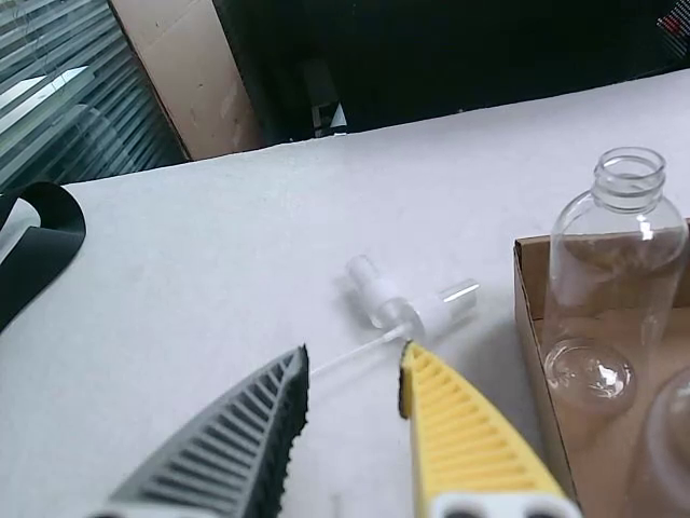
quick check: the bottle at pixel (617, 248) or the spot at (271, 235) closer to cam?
bottle at pixel (617, 248)
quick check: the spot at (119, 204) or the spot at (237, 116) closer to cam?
spot at (119, 204)
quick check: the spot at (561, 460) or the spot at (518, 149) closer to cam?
spot at (561, 460)
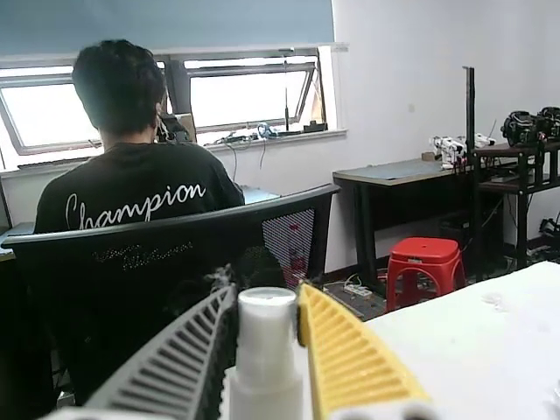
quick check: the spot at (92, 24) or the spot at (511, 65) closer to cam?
spot at (92, 24)
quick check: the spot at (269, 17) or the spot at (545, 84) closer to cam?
spot at (269, 17)
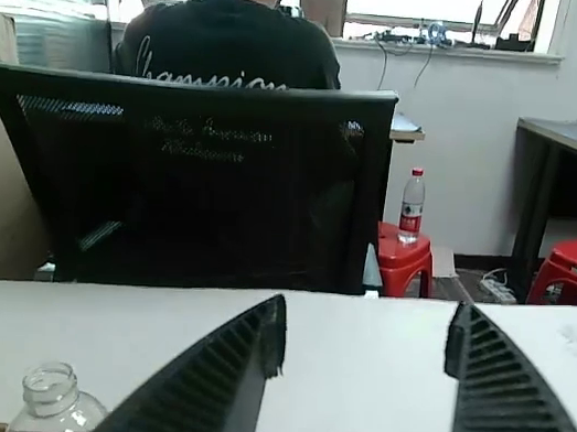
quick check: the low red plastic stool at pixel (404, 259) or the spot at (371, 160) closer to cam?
spot at (371, 160)
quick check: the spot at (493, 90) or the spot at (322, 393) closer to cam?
spot at (322, 393)
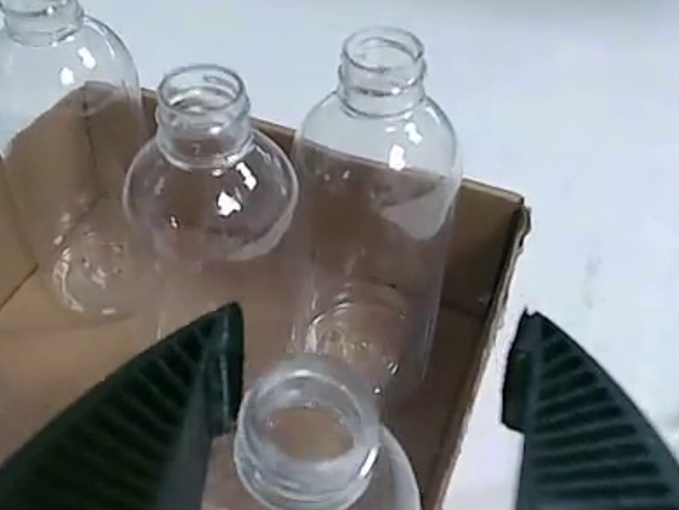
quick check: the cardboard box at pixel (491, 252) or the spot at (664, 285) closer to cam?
cardboard box at pixel (491, 252)
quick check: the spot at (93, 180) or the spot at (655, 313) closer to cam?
spot at (93, 180)
